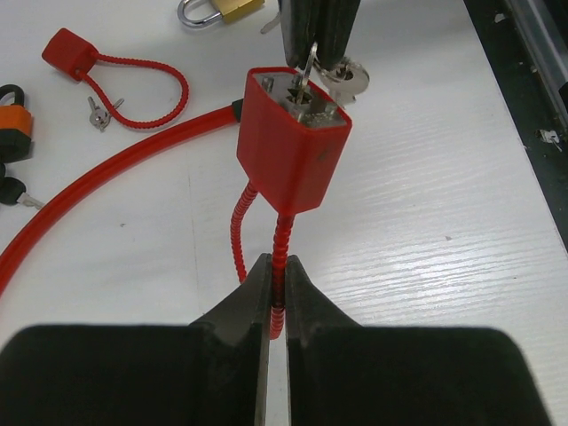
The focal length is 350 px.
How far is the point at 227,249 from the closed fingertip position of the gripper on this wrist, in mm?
101

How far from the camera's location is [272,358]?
21.9cm

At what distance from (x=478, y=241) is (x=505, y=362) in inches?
8.56

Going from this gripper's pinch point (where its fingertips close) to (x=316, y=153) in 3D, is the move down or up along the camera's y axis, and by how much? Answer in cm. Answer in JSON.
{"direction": "up", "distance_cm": 3.5}

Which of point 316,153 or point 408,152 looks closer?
point 316,153

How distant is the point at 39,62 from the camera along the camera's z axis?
319 millimetres

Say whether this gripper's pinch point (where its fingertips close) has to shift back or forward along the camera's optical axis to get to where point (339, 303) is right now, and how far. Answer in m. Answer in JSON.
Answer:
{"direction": "forward", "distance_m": 0.074}

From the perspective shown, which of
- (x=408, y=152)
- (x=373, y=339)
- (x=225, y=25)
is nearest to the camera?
(x=373, y=339)

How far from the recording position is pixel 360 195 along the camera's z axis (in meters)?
0.241

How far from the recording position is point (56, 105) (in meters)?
0.301

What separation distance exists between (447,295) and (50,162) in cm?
32.1

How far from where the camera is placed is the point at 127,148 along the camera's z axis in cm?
26.6

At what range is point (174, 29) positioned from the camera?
307 millimetres

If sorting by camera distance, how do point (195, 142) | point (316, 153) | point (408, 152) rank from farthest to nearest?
1. point (195, 142)
2. point (408, 152)
3. point (316, 153)

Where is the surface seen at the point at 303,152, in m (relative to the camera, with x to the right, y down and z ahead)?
(0.004, -0.016, 0.085)

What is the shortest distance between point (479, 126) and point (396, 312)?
0.477ft

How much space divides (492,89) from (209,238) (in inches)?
9.21

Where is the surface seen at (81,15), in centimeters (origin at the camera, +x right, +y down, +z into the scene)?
(-19.8, -19.5, 32.9)

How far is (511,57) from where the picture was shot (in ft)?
0.894

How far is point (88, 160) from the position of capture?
0.280m

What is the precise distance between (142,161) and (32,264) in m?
0.114

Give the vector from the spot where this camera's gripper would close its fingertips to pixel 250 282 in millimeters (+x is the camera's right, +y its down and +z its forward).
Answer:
(-7, 2, -42)

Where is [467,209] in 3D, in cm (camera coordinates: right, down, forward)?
(12.1, -0.6, 22.9)

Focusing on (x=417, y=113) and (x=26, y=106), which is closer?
(x=417, y=113)

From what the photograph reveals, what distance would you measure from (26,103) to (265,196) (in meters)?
0.320

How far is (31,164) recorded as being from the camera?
0.287 metres
